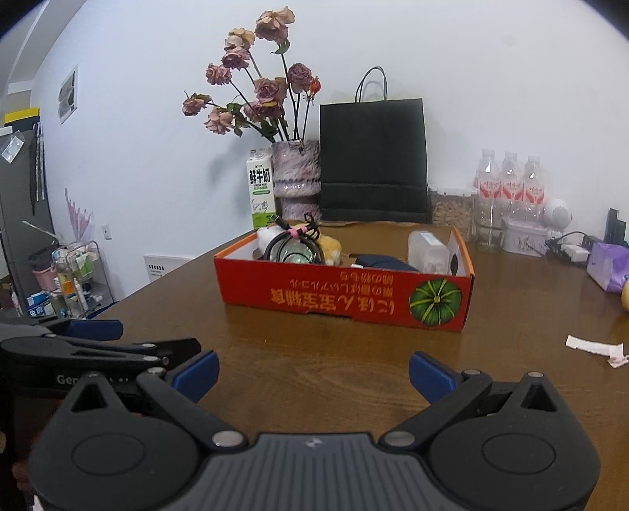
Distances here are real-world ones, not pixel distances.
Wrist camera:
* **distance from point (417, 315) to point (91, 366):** 305 mm
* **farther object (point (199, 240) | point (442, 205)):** point (199, 240)
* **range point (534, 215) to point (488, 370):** 538 mm
